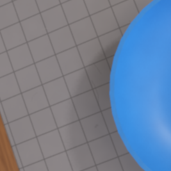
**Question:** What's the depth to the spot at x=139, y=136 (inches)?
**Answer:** 7 in

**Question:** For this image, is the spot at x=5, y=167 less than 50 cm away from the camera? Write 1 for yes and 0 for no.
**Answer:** 0

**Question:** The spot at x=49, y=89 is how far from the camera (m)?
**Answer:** 0.23 m

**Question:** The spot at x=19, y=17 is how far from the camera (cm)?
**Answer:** 24 cm

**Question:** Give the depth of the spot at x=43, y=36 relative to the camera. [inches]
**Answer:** 9 in

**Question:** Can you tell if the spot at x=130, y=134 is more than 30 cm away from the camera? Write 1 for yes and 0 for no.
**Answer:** 0

